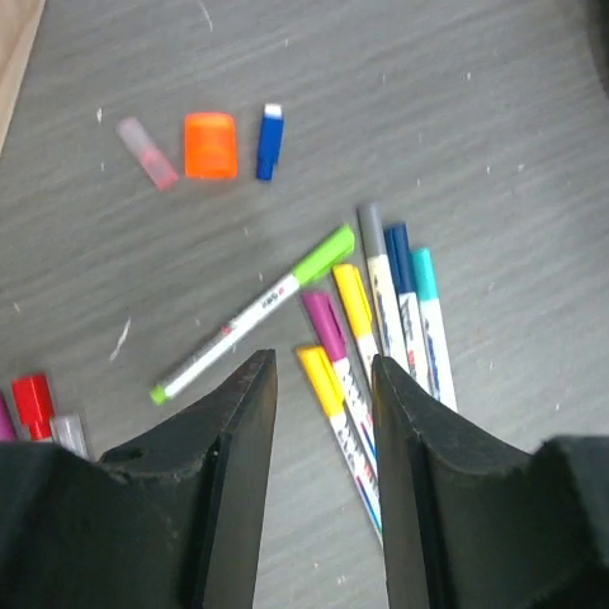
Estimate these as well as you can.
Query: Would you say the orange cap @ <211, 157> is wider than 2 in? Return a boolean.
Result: false
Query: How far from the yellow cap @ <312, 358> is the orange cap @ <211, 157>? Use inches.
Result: about 4.7 in
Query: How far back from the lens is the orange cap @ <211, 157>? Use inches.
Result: about 10.4 in
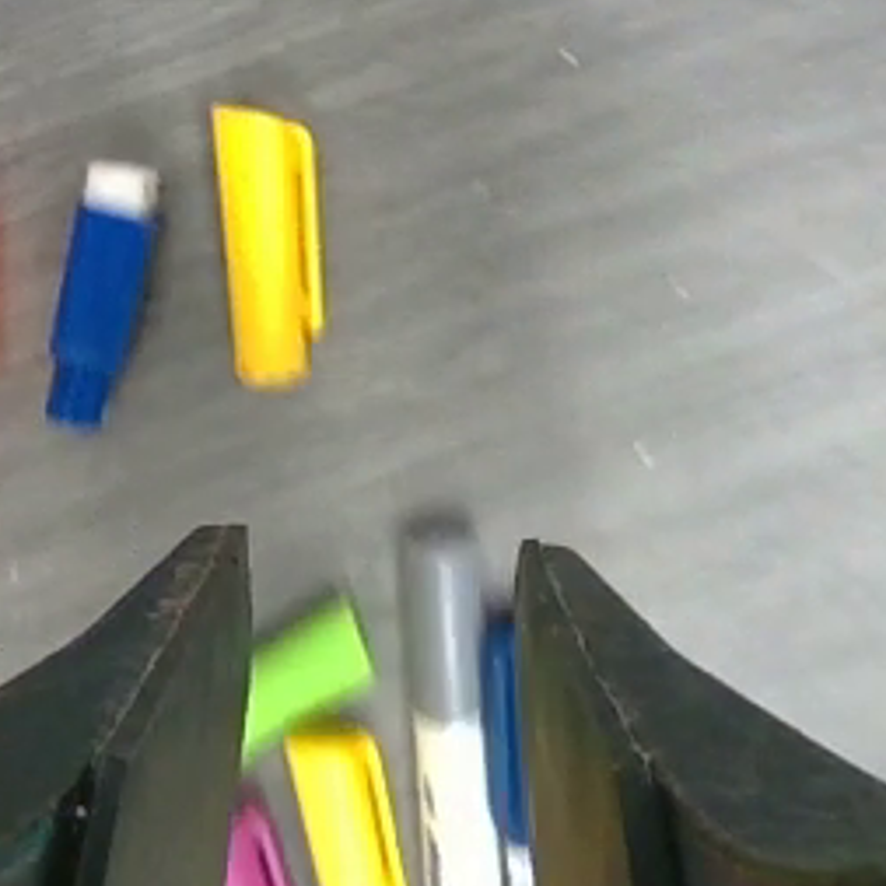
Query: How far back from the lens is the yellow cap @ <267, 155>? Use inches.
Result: about 8.1 in
